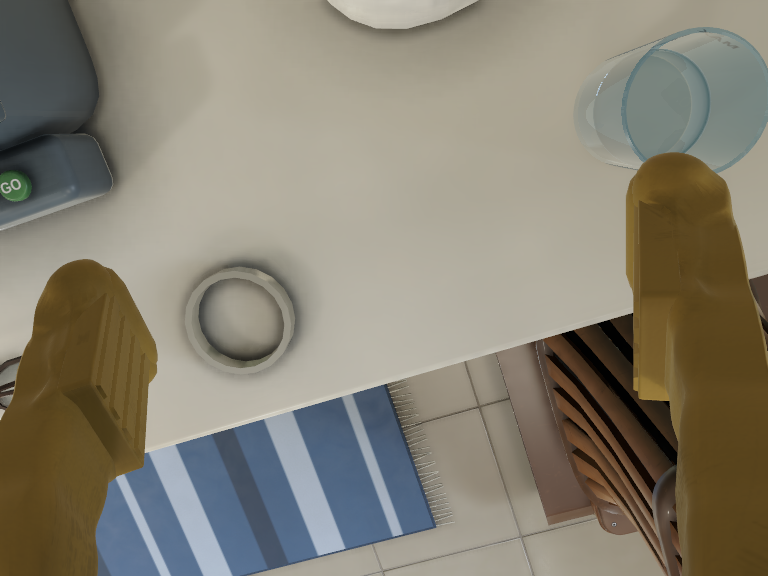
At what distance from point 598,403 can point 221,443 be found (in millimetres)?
774

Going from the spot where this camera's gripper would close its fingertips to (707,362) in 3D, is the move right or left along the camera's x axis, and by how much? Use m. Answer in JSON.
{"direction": "right", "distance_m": 0.044}

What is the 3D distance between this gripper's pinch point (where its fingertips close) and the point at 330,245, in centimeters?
24.8

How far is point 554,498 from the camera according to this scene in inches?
45.87

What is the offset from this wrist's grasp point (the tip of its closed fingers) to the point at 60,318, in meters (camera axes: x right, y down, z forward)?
(-0.058, 0.010, -0.014)

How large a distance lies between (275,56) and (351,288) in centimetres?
13.7

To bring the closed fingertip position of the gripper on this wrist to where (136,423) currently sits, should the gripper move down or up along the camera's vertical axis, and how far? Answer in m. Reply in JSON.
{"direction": "down", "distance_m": 0.029}

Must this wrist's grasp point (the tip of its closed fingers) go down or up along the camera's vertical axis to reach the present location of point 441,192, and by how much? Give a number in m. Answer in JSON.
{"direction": "up", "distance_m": 0.050}

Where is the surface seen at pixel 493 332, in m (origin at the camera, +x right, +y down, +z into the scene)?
(0.065, 0.027, 0.388)

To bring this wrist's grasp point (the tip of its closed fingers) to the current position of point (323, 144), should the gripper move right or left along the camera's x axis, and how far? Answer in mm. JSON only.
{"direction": "left", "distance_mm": 32}

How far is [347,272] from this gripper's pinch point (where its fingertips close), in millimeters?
250

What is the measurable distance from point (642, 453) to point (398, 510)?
2.434ft

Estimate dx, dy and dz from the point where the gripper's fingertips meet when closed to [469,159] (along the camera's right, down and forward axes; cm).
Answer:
(5.1, -6.8, 22.9)

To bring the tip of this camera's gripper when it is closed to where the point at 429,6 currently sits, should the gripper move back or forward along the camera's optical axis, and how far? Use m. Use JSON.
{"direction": "forward", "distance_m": 0.173}

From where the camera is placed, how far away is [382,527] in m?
1.348

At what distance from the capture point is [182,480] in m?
1.351

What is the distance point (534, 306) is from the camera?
0.382 meters

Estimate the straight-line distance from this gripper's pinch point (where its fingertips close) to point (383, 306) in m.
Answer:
0.253

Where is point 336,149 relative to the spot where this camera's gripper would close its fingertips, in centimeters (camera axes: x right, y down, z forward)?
(-2.4, -7.4, 23.2)

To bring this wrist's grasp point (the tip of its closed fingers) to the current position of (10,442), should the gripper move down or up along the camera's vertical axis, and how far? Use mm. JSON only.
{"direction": "down", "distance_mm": 28}
